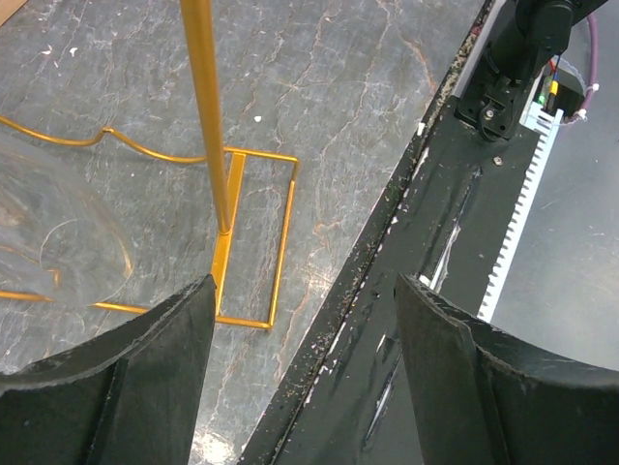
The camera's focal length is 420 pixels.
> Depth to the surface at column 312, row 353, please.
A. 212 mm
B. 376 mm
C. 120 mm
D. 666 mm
B. 376 mm
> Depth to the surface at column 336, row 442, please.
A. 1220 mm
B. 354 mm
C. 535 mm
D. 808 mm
B. 354 mm
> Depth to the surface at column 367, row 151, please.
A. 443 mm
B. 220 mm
A. 443 mm
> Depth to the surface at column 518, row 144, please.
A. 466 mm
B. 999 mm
A. 466 mm
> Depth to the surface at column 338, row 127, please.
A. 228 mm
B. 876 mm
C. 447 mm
C. 447 mm
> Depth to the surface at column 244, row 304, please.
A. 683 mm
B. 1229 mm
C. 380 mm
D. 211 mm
C. 380 mm
